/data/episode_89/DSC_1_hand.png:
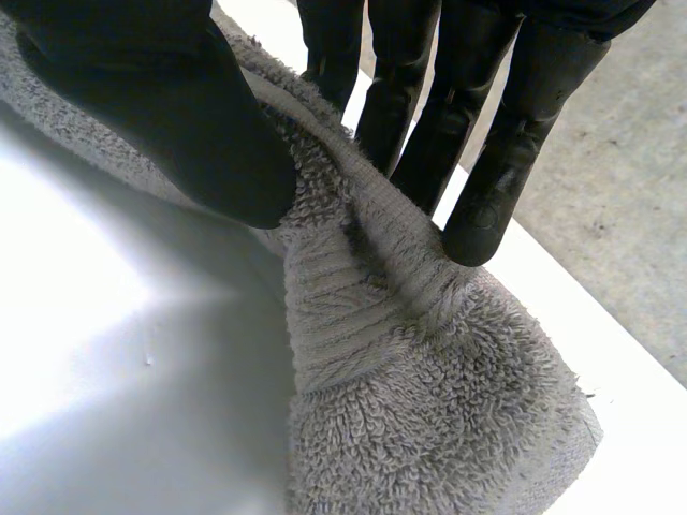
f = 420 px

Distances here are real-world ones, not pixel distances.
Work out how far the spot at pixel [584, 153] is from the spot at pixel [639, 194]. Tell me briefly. approx 3.6 in
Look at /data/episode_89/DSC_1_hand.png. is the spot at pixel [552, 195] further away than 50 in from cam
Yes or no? no
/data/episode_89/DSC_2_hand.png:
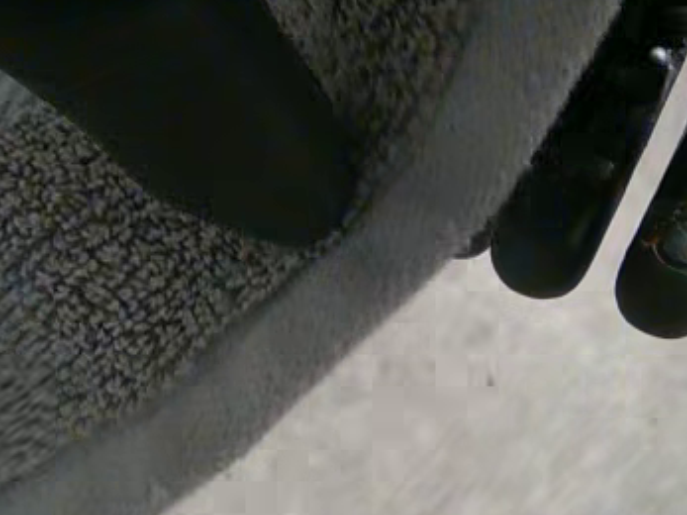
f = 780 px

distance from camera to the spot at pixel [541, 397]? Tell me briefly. The camera is 26.8 in from the spot at pixel [541, 397].
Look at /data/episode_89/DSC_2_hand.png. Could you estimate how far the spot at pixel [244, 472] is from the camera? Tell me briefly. Close to 23.3 in.
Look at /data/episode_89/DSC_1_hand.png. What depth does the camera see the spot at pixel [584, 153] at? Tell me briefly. Approximately 23.7 in.
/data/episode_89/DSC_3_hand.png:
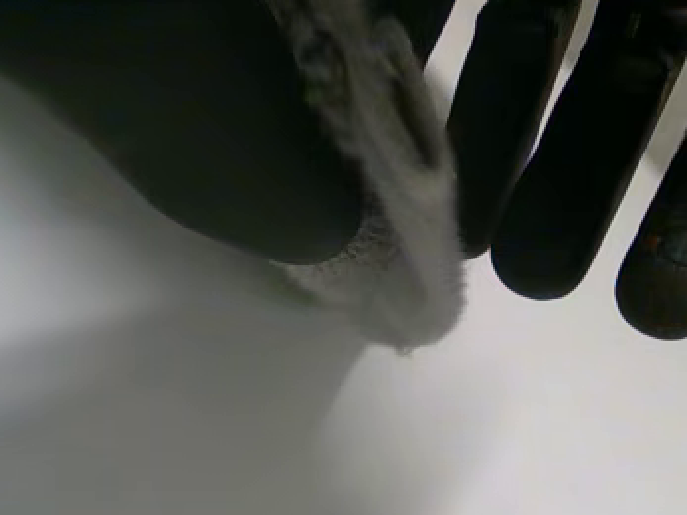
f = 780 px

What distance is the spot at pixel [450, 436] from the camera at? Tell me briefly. The spot at pixel [450, 436] sits about 9.8 in away.
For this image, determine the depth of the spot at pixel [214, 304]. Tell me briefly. I'd estimate 8.9 in.
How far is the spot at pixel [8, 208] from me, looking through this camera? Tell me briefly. The depth is 8.1 in.
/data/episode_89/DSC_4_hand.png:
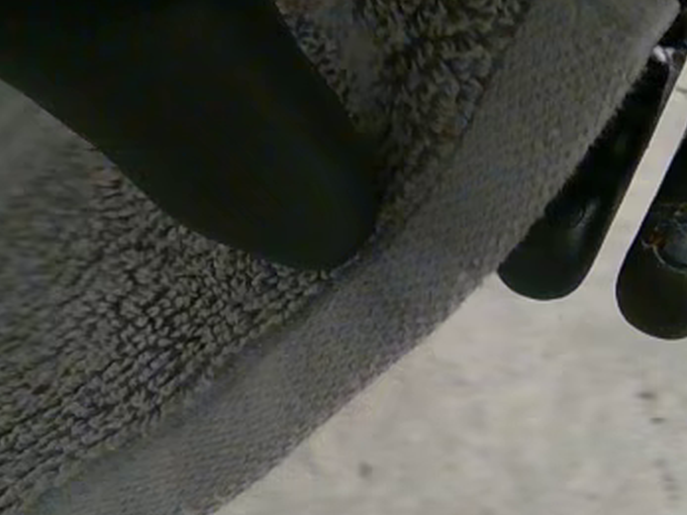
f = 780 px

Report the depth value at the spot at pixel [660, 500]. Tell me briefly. Roughly 25.2 in.
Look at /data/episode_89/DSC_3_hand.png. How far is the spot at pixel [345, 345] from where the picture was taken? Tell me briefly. Approximately 9.8 in.
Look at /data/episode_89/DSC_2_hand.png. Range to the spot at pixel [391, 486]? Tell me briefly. I'd estimate 24.0 in.
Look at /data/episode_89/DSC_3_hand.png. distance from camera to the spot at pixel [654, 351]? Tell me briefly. 16.1 in.
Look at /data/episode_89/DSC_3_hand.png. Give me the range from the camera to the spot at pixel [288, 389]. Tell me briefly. The camera is 8.7 in from the spot at pixel [288, 389].
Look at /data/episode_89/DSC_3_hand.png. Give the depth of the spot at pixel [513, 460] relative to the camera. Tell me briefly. 10.3 in, roughly.
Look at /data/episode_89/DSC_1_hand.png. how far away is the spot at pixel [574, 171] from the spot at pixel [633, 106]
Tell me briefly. About 4.2 in, straight-line.
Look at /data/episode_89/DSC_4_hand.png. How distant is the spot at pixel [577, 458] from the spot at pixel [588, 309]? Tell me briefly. 5.2 in or so.
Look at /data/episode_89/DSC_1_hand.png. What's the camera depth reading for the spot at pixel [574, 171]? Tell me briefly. That's 24.1 in.
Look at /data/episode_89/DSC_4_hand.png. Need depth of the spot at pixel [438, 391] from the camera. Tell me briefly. It's roughly 24.6 in from the lens.
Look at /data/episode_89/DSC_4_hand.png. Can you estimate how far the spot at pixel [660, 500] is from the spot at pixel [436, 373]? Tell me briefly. Roughly 9.1 in.
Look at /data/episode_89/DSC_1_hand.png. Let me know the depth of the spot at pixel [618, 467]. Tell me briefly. Roughly 12.3 in.
